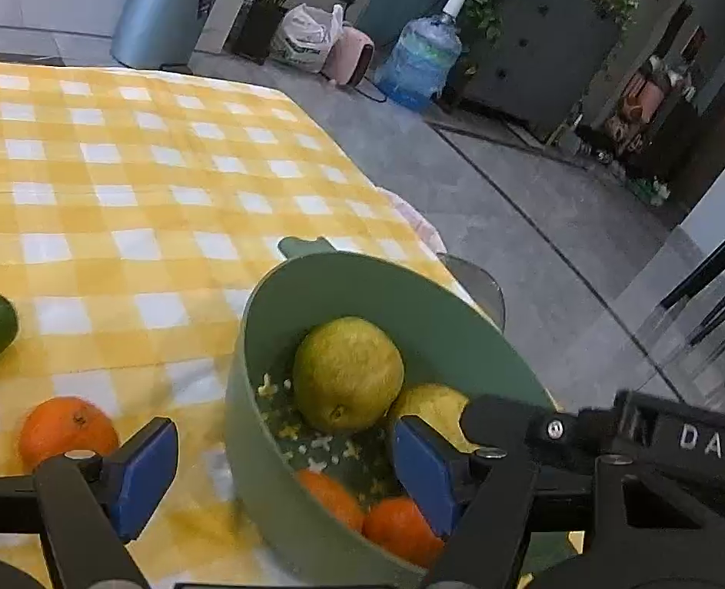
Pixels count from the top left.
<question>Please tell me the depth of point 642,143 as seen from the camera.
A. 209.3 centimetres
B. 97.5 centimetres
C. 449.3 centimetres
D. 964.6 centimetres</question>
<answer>C. 449.3 centimetres</answer>
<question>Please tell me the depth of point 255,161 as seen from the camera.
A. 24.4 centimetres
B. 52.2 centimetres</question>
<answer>B. 52.2 centimetres</answer>
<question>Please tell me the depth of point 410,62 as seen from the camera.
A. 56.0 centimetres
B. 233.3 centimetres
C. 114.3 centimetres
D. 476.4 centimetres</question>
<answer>B. 233.3 centimetres</answer>
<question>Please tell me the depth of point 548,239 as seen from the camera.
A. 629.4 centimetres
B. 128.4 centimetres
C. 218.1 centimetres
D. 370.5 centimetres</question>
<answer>C. 218.1 centimetres</answer>
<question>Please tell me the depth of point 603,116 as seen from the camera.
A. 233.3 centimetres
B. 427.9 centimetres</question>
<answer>B. 427.9 centimetres</answer>
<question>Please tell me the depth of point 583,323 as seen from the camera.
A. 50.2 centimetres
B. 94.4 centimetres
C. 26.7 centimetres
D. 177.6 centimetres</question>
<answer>D. 177.6 centimetres</answer>
